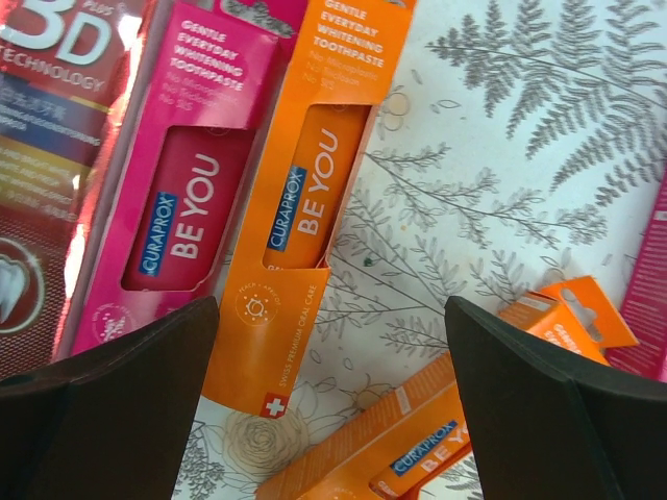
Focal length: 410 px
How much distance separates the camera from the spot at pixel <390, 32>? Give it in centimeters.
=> 14.0 centimeters.
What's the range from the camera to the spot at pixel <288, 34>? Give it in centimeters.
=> 17.0 centimeters.
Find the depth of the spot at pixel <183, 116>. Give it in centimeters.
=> 14.2 centimeters.
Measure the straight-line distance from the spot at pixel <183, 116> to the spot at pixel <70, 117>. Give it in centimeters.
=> 3.7 centimeters.
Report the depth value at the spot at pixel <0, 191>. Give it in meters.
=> 0.139 meters.
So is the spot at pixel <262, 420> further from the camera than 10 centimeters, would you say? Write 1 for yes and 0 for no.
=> 1
